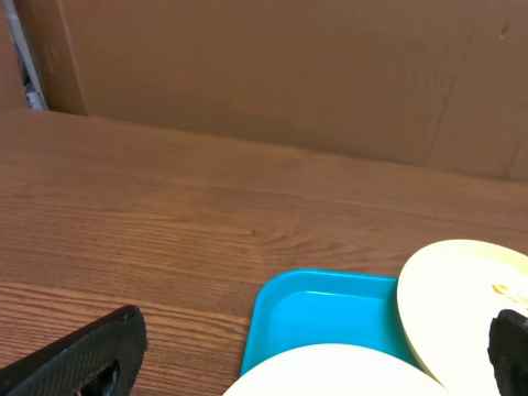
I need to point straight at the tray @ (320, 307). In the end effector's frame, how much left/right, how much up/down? Right by 0.2cm, down by 15.2cm.
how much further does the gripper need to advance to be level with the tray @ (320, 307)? Roughly 17.0cm.
